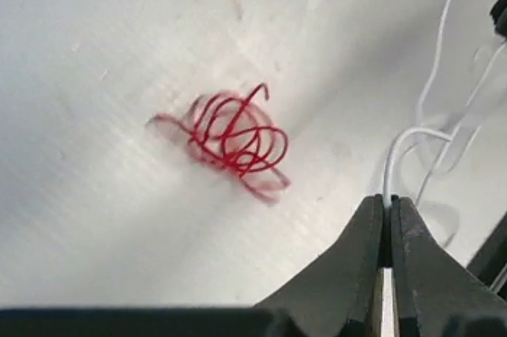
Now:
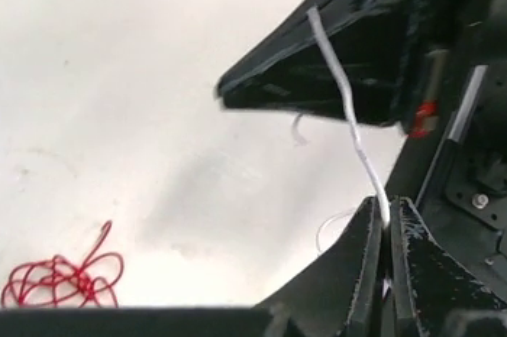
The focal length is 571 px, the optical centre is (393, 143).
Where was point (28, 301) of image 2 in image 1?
[155, 156]
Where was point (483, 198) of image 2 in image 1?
out of view
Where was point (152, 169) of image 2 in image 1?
[325, 37]
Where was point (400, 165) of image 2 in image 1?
out of view
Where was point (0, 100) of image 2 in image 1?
out of view
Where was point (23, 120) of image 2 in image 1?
out of view
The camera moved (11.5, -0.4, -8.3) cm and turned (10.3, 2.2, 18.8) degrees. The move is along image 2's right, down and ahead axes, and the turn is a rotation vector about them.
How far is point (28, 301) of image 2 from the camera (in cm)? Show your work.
Same point in image 1: (155, 156)
Lens distortion: too large to triangulate
Depth: about 35.0 cm
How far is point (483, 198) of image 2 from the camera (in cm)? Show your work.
Same point in image 1: out of view, so can't triangulate
Depth: about 51.8 cm
